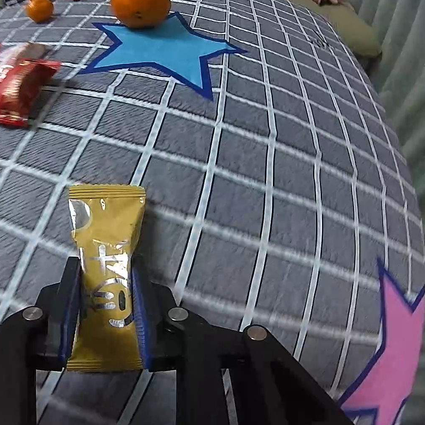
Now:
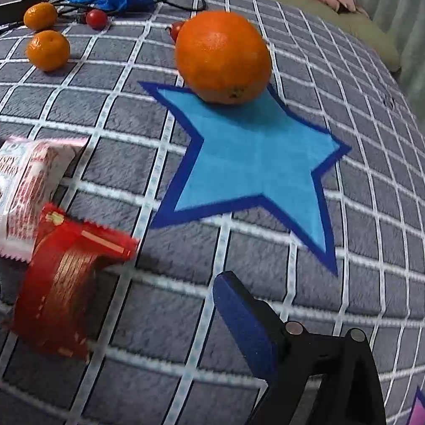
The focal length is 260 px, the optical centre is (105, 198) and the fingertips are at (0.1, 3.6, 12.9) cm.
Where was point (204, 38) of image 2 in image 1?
out of view
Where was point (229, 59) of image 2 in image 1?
out of view
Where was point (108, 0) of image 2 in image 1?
out of view
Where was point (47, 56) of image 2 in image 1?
[37, 12]
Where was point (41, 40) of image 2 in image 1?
[34, 2]
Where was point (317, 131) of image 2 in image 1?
[215, 41]
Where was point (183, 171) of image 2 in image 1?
[103, 54]
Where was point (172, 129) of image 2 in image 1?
[104, 39]
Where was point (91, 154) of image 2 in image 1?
[54, 51]
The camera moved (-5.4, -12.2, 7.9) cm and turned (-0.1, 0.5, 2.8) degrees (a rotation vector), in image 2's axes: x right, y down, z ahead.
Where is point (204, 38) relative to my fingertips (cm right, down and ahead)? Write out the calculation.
Same point in image 1: out of view, so can't triangulate
Estimated depth ≈ 12.3 cm
Right of the camera ≈ 5.8 cm
Down from the camera ≈ -9.3 cm
Offset = (right, down, depth) − fingertips = (5.8, -9.3, 12.3) − (0.1, 3.6, 12.9) = (5.7, -12.9, -0.6) cm
Between the fingers? no
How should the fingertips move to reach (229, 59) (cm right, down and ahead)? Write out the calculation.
Same point in image 1: out of view, so can't triangulate
Estimated depth ≈ 11.8 cm
Right of the camera ≈ 6.9 cm
Down from the camera ≈ -7.7 cm
Offset = (right, down, depth) − fingertips = (6.9, -7.7, 11.8) − (0.1, 3.6, 12.9) = (6.8, -11.3, -1.1) cm
Between the fingers? no
